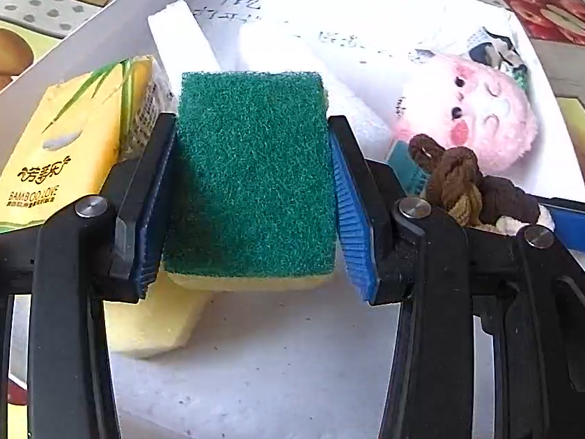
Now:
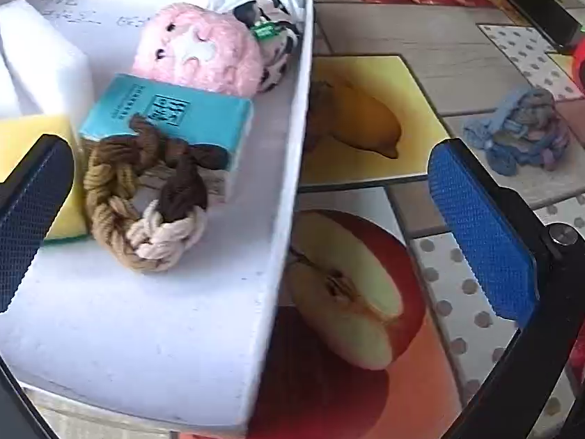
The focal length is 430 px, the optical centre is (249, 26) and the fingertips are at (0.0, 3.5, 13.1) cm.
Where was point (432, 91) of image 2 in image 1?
out of view
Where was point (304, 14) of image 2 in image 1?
[524, 56]
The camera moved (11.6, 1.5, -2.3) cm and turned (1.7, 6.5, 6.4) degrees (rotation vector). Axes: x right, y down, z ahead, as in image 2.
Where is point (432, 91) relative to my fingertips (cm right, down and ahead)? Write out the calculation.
Match in image 1: out of view, so can't triangulate
Estimated depth ≈ 27.1 cm
Right of the camera ≈ 12.4 cm
Down from the camera ≈ 4.4 cm
Offset = (right, down, depth) - fingertips = (12.4, 4.4, 27.1) - (0.0, 3.5, 13.1) = (12.4, 0.9, 14.0) cm
Between the fingers? no
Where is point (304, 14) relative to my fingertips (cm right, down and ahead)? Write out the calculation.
Match in image 1: (524, 56)
Lens distortion: too large to triangulate
Estimated depth ≈ 28.7 cm
Right of the camera = (x - centre x) · depth / focal length = (304 - 249) · 28.7 / 430 = 3.7 cm
Down from the camera = (y - centre y) · depth / focal length = (14 - 26) · 28.7 / 430 = -0.8 cm
Offset = (right, down, depth) - fingertips = (3.7, -0.8, 28.7) - (0.0, 3.5, 13.1) = (3.7, -4.3, 15.6) cm
Between the fingers? no
